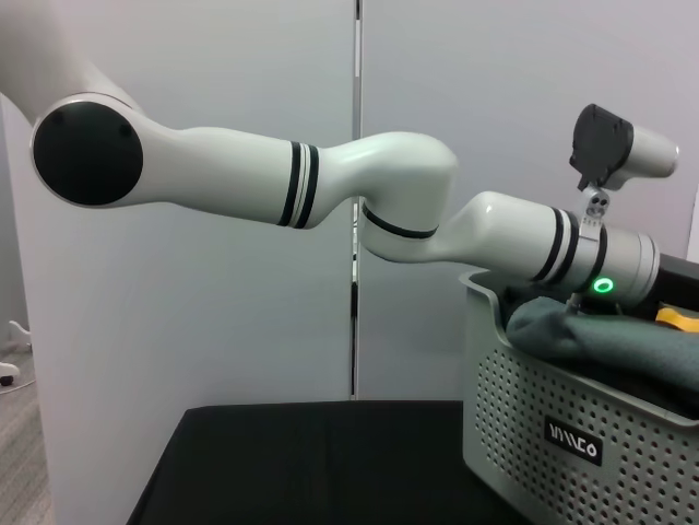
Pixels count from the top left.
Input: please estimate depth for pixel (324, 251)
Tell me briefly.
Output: Around 0.743 metres.
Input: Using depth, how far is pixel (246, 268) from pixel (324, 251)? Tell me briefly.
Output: Approximately 0.091 metres.
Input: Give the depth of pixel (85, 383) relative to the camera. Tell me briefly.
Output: Somewhere near 0.773 metres.
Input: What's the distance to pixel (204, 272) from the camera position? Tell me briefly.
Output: 0.744 metres, roughly.
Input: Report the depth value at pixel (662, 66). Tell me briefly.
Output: 0.720 metres or so.
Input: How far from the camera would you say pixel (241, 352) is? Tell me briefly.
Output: I'd say 0.770 metres.
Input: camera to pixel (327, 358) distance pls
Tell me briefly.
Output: Around 0.777 metres.
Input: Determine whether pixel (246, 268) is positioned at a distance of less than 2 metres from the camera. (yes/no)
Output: yes
